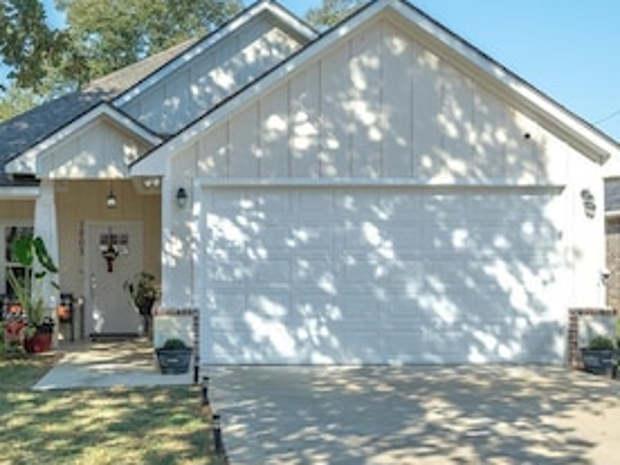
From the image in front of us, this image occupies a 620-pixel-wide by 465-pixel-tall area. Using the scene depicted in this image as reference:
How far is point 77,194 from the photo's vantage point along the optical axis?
51.6ft

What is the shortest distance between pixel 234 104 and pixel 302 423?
17.5 ft

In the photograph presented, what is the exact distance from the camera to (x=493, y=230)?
12657 mm

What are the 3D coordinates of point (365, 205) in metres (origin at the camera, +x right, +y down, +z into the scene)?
(0.79, -0.40, 12.31)

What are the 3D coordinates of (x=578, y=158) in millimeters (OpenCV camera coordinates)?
(4011, -1120, 12881)

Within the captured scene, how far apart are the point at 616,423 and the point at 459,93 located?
562 centimetres

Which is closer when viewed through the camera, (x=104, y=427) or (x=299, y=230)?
(x=104, y=427)

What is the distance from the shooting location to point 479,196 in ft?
41.6

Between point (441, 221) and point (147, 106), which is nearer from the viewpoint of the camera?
point (441, 221)

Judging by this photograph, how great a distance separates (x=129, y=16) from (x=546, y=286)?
35544 mm

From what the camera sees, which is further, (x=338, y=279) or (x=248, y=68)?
(x=248, y=68)

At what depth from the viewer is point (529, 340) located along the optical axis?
12681 millimetres

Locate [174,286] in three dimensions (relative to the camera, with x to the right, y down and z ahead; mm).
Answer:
(-2110, 834, 11875)

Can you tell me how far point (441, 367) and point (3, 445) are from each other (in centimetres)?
714

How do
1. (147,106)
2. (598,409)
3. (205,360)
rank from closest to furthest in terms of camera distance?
(598,409), (205,360), (147,106)

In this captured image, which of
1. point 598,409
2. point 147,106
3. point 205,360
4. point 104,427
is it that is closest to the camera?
point 104,427

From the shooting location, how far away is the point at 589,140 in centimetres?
1271

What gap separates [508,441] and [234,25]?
36.2 feet

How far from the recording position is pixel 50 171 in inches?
519

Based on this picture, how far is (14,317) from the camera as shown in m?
13.3

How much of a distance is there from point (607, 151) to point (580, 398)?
431 cm

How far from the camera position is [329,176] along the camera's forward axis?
39.8ft

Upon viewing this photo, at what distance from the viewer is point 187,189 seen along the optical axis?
1185 cm
